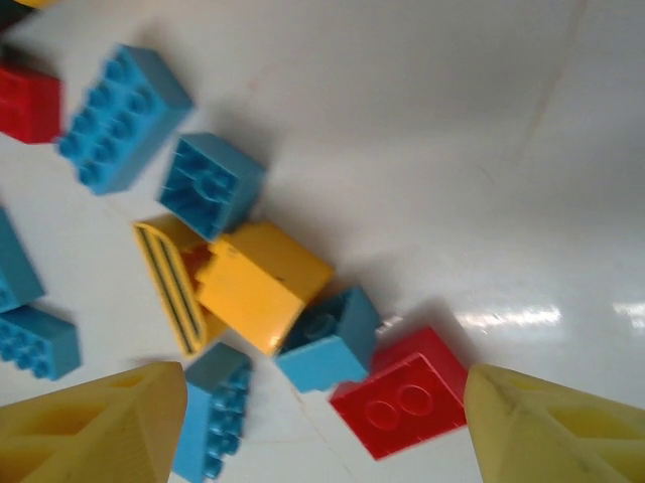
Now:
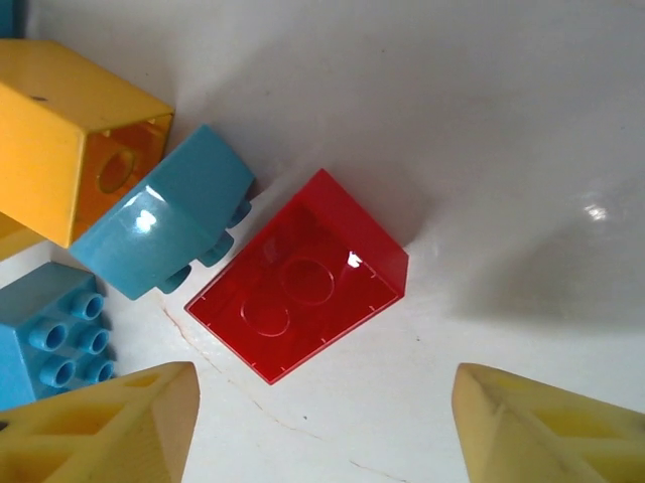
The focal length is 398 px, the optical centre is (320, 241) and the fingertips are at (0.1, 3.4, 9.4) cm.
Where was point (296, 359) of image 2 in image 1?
[398, 447]
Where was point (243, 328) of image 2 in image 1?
[366, 421]
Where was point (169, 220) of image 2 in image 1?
[343, 358]
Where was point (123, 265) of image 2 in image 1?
[304, 375]
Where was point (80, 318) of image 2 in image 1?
[238, 388]
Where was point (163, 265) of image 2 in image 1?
[328, 379]
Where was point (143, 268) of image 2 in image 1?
[317, 379]
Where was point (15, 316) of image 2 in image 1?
[208, 384]
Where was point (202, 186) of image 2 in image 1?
[359, 335]
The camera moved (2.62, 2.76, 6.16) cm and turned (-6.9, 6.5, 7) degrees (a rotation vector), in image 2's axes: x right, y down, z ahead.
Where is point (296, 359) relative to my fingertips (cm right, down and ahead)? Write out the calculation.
Match in image 1: (398, 447)
Lens distortion: small
Corrected for the turn = (398, 447) rotated by (6.9, -6.5, -7) degrees = (369, 379)
Parallax in x = 369 − 296 = 73 px
Pixels from centre = 369 − 320 = 49 px
Depth = (focal length × move right − pixels from centre × move ahead) / parallax = (398 × 2.62 − 49 × 6.16) / 73 = (1042.76 − 301.84) / 73 = 740.92 / 73 = 10.1 cm
Right of the camera = (x − centre x) × depth / focal length = (296 − 320) × 10.1 / 398 = -0.6 cm
Down from the camera = (y − centre y) × depth / focal length = (359 − 241) × 10.1 / 398 = 3.0 cm
Offset = (right, down, depth) − fingertips = (-0.6, 3.0, 10.1) − (0.1, 3.4, 9.4) = (-0.7, -0.4, 0.7) cm
If I closed now, would that point be between the fingertips? maybe
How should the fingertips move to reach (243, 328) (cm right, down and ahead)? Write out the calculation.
Match in image 1: (366, 421)
Lens distortion: small
Corrected for the turn = (366, 421) rotated by (6.9, -6.5, -7) degrees = (337, 361)
Parallax in x = 337 − 243 = 94 px
Pixels from centre = 337 − 320 = 17 px
Depth = (focal length × move right − pixels from centre × move ahead) / parallax = (398 × 2.62 − 17 × 6.16) / 94 = (1042.76 − 104.72) / 94 = 938.04 / 94 = 10.0 cm
Right of the camera = (x − centre x) × depth / focal length = (243 − 320) × 10.0 / 398 = -1.9 cm
Down from the camera = (y − centre y) × depth / focal length = (328 − 241) × 10.0 / 398 = 2.2 cm
Offset = (right, down, depth) − fingertips = (-1.9, 2.2, 10.0) − (0.1, 3.4, 9.4) = (-2.0, -1.2, 0.6) cm
If I closed now, would that point be between the fingertips? maybe
